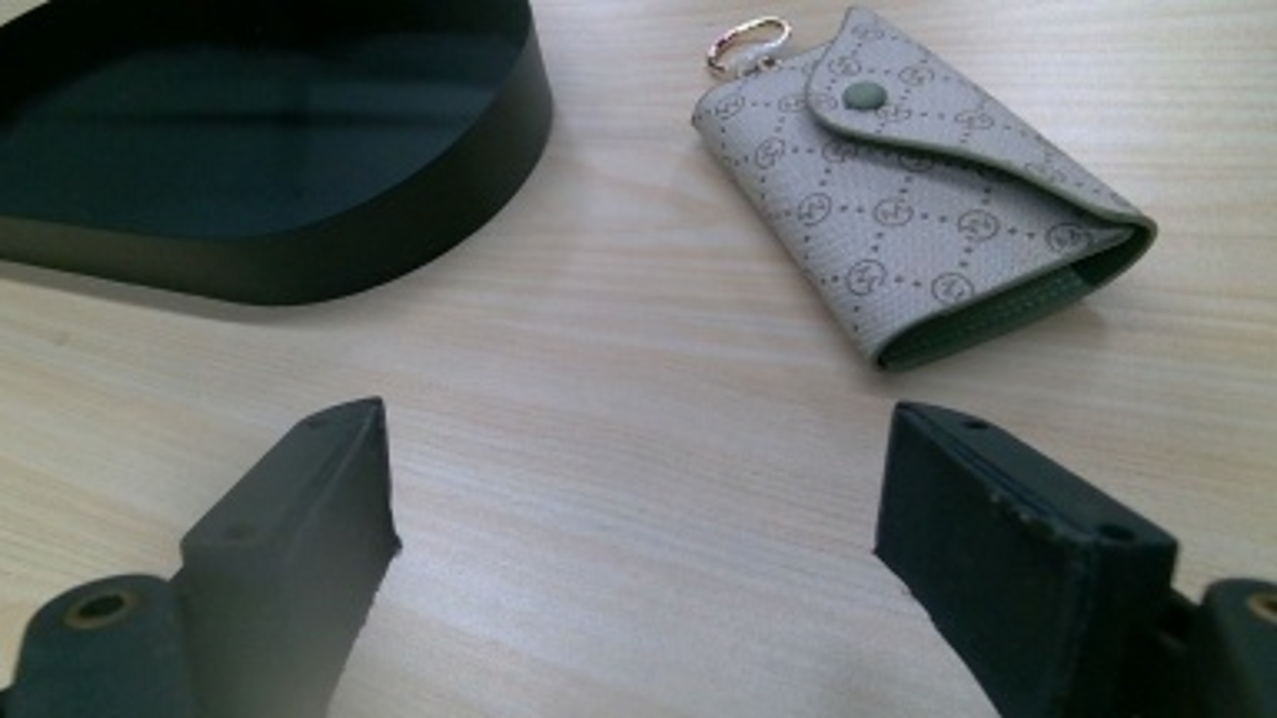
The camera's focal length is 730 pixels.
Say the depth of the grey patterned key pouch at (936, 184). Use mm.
167 millimeters.
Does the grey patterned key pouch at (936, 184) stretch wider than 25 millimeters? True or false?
True.
